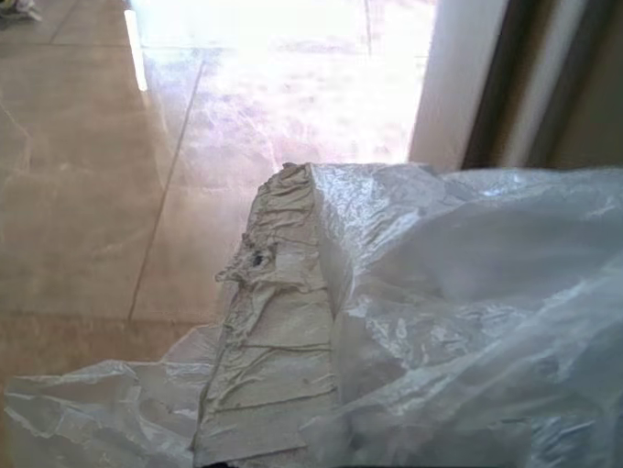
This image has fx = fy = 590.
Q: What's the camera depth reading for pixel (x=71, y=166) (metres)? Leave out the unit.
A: 1.1
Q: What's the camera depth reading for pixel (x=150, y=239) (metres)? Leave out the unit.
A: 1.0
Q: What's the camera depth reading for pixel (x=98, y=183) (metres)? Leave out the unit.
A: 1.1
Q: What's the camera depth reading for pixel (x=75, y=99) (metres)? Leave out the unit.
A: 1.3
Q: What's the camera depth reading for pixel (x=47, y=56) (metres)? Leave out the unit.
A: 1.4
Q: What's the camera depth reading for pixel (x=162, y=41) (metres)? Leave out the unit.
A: 1.5
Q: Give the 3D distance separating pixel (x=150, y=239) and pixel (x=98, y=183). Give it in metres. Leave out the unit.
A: 0.2
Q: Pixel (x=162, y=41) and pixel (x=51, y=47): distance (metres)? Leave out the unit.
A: 0.3
